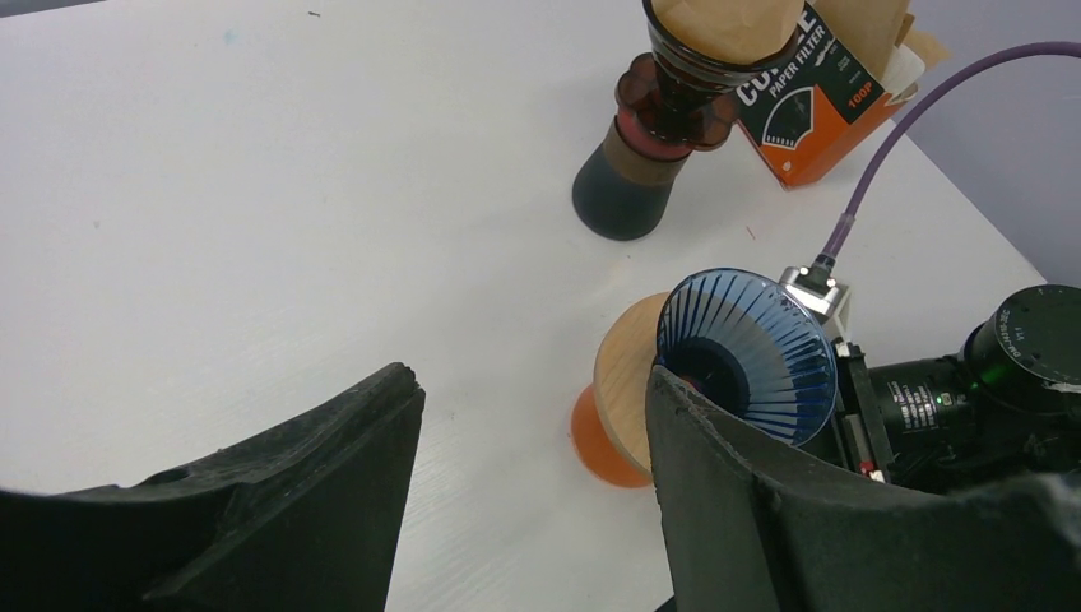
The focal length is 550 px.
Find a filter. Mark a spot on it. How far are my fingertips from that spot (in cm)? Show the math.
Where the fingertips would meet: pixel (530, 373), depth ≈ 14.9 cm
Filter: pixel (741, 341), depth ≈ 31.3 cm
Ahead = object depth − fingertip depth = 31.3 − 14.9 = 16.4 cm
Right of the fingertips ≈ 11.4 cm
Down from the fingertips ≈ 0.0 cm
Total distance = √(ahead² + right² + down²) = √(16.4² + 11.4² + 0.0²) = 20.0 cm
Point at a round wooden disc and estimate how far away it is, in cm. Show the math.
Position in the image: (621, 369)
Opposite edges: (619, 453), (633, 306)
Apparent span = √((633 − 619)² + (453 − 306)²) = 148 px
Real span ≈ 8.5 cm
Depth = focal length × real span ÷ apparent span = 550 × 8.5 ÷ 148 = 31.6 cm
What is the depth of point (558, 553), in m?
0.395
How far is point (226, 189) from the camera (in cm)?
45.7
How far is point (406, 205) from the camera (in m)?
0.487
